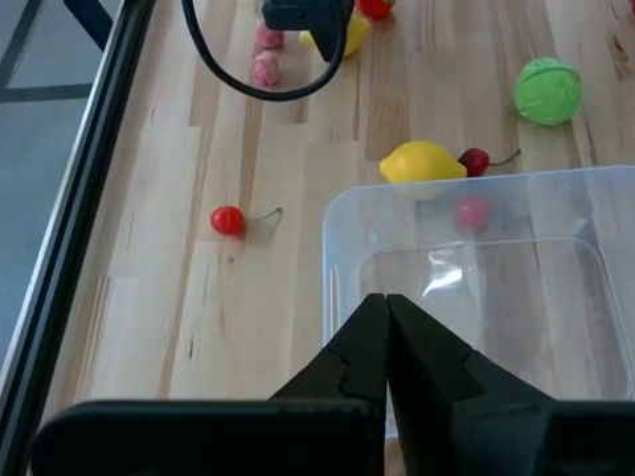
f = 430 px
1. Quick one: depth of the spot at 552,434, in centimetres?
Depth: 3.5 cm.
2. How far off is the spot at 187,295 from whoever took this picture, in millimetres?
Depth: 335 mm.
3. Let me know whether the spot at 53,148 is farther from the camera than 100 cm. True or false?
true
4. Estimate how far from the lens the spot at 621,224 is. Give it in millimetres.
Roughly 284 mm.
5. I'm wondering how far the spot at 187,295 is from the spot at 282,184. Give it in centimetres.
Straight line: 11.5 cm.
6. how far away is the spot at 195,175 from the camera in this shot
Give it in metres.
It's about 0.378 m away.
